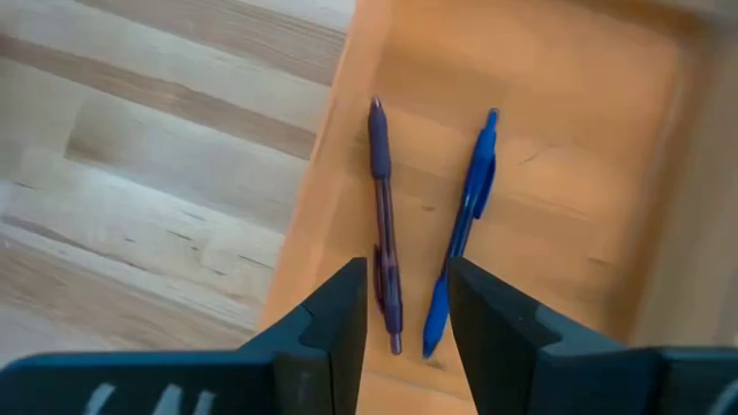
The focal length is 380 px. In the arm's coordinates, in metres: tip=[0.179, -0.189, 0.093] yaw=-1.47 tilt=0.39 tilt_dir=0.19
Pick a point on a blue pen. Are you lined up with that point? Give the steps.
Blue pen: at (480, 174)
Spot straight below the gripper: (402, 246)
Gap right in the image ≈ 0.043 m
Gap up in the image ≈ 0.040 m
Image right, in the arm's axes = (cos(yaw), sin(yaw)) = (cos(-1.47), sin(-1.47)) = (0.101, -0.995)
Image up, in the arm's axes = (-sin(yaw), cos(yaw)) = (0.995, 0.101)
Move = gap right × image right + gap up × image up = 0.043 × (0.101, -0.995) + 0.040 × (0.995, 0.101) = (0.044, -0.039) m
New position = tip + move = (0.179, -0.189) + (0.044, -0.039) = (0.223, -0.228) m
Length of the move = √(0.044² + (-0.039)²) = 0.059 m
Lined up (within 0.02 m)? 0.059 ≥ 0.02, so no
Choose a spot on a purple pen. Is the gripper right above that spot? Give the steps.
Purple pen: at (388, 292)
Spot straight below the gripper: (402, 246)
Gap right in the image ≈ -0.008 m
Gap up in the image ≈ -0.025 m
Image right, in the arm's axes = (cos(yaw), sin(yaw)) = (cos(-1.47), sin(-1.47)) = (0.101, -0.995)
Image up, in the arm's axes = (-sin(yaw), cos(yaw)) = (0.995, 0.101)
Move = gap right × image right + gap up × image up = -0.008 × (0.101, -0.995) + (-0.025) × (0.995, 0.101) = (-0.026, 0.005) m
New position = tip + move = (0.179, -0.189) + (-0.026, 0.005) = (0.153, -0.184) m
Length of the move = √((-0.026)² + 0.005²) = 0.026 m
Lined up (within 0.02 m)? 0.026 ≥ 0.02, so no
